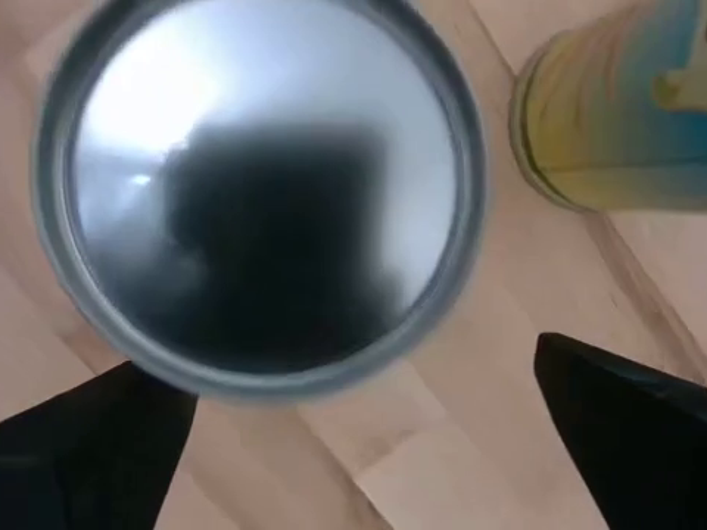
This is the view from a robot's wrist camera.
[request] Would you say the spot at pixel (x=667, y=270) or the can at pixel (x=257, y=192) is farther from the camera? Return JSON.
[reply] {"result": "spot at pixel (x=667, y=270)"}
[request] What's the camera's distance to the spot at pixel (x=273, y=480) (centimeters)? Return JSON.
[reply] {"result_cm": 18.1}
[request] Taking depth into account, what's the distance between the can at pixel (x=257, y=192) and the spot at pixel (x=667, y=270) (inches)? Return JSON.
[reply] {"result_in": 7.3}
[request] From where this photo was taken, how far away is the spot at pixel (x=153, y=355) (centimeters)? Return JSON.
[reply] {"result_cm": 6.7}
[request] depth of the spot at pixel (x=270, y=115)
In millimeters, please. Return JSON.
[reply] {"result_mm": 68}
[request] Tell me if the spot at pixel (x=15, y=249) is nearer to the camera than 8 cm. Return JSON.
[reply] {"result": false}
